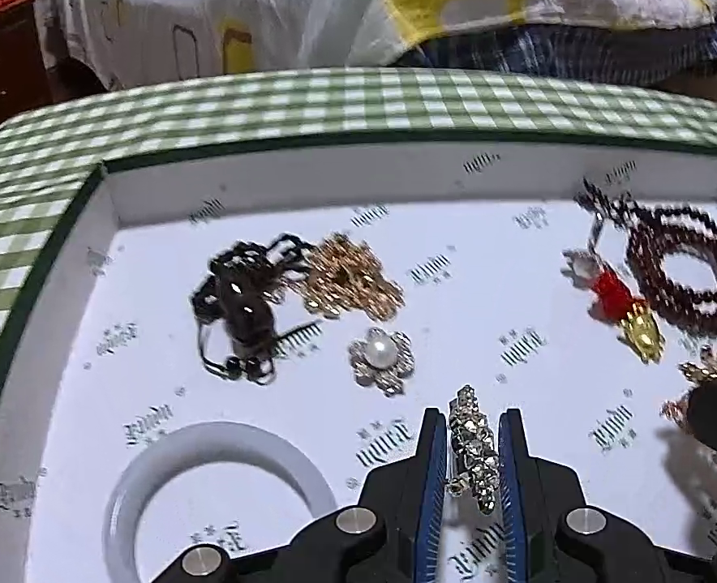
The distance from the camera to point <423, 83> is 37.3 cm.
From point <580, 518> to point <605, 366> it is 9.9 cm.
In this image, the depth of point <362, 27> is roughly 39.3 cm.
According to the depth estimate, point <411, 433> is 14.5 cm from the camera.
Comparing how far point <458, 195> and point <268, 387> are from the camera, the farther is point <458, 195>.
